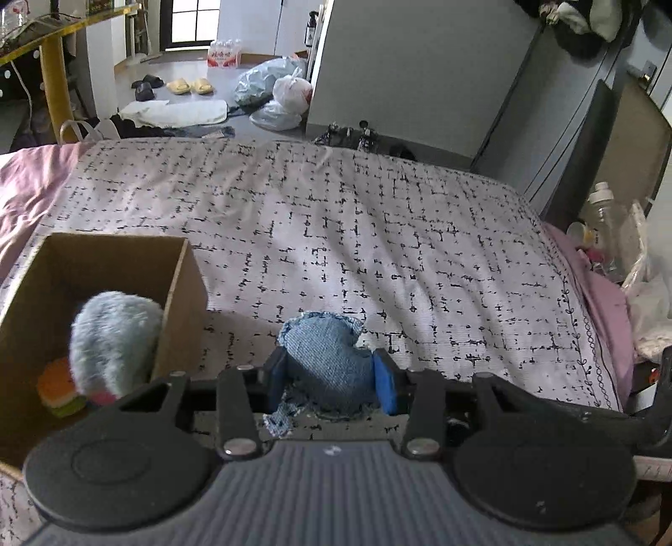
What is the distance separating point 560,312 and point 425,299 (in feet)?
0.745

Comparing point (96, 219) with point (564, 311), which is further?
point (564, 311)

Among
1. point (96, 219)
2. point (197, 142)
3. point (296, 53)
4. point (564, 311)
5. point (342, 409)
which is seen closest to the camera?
point (342, 409)

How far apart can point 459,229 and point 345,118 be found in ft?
3.645

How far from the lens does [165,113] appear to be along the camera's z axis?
1274 mm

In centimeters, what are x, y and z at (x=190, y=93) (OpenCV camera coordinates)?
(-84.4, -111.6, 148.0)

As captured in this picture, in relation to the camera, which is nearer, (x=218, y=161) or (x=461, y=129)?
(x=218, y=161)

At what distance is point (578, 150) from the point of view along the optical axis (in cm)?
46.5

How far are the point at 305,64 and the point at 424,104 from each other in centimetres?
61.3

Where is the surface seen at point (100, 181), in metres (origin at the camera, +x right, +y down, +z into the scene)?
(-0.350, -0.150, 0.359)

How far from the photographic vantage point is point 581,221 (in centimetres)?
53.4

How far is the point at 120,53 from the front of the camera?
1603 mm

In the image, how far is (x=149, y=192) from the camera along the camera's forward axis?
360 millimetres

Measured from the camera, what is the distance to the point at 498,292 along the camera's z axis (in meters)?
0.365

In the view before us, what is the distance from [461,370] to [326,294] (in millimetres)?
162

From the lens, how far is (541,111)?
0.944 meters

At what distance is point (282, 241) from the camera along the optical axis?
0.355 metres

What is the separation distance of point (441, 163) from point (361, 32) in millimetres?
737

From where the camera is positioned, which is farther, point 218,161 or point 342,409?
point 218,161

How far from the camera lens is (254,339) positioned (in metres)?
0.268

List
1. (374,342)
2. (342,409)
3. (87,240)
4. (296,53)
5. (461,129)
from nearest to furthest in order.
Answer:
(342,409), (87,240), (374,342), (461,129), (296,53)

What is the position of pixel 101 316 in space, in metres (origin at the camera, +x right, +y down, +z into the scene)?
(-0.132, 0.020, 0.143)

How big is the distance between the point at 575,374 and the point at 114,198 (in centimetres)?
67.2
